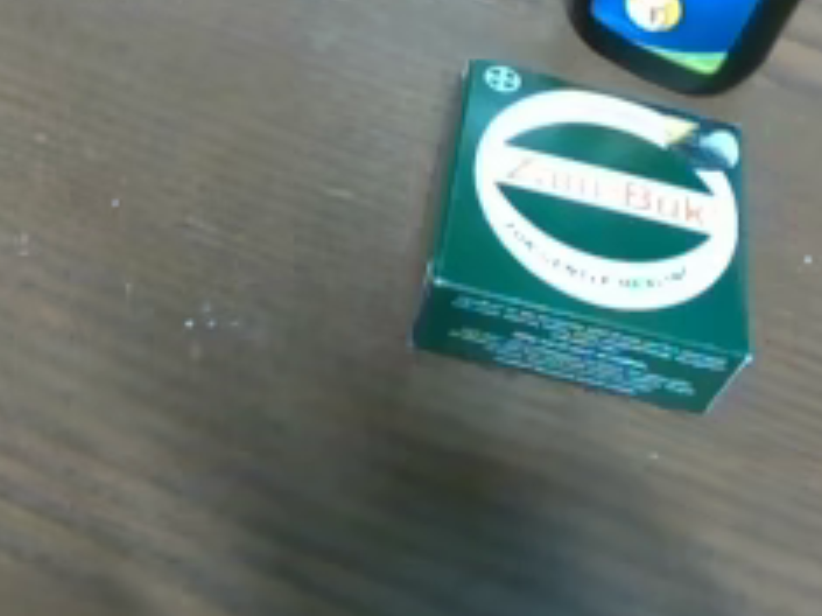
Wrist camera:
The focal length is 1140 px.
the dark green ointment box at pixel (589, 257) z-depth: 8.8 in.
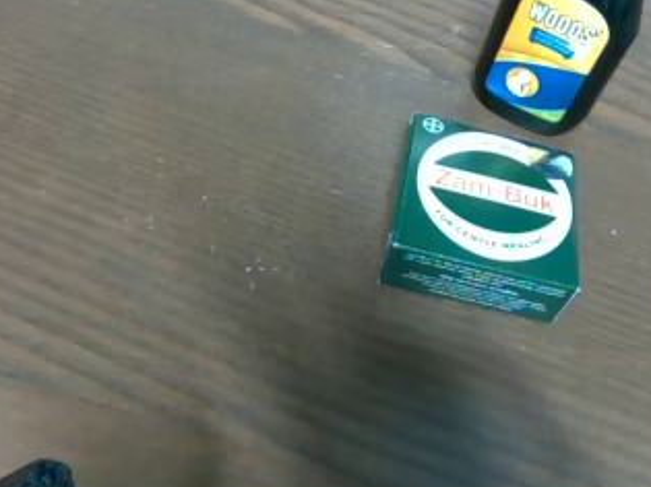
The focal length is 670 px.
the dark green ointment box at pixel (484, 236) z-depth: 8.8 in.
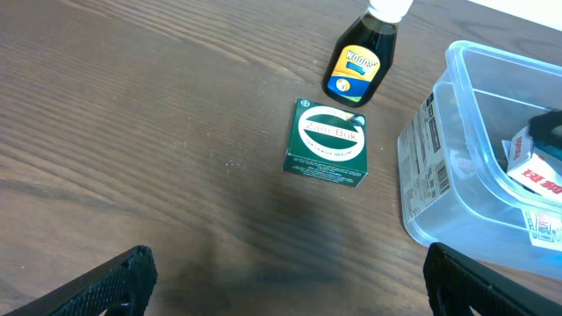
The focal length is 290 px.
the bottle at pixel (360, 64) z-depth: 9.9 in.
